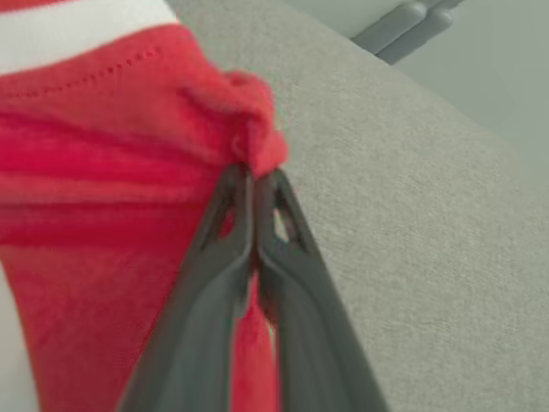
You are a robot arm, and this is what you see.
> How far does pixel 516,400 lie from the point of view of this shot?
About 0.297 m.
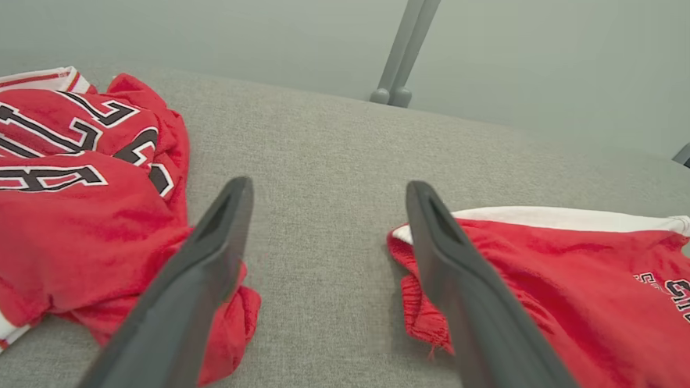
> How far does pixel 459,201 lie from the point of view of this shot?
About 0.342 m.
